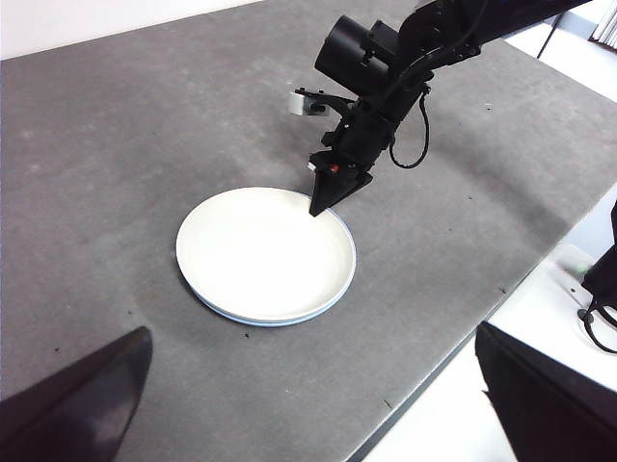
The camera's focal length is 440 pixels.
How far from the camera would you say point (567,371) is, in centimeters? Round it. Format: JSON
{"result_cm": 9}
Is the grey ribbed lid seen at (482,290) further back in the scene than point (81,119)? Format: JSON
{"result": null}
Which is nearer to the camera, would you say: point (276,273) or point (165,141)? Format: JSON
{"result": "point (276,273)"}
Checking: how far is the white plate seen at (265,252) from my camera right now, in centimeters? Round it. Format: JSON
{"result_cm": 53}
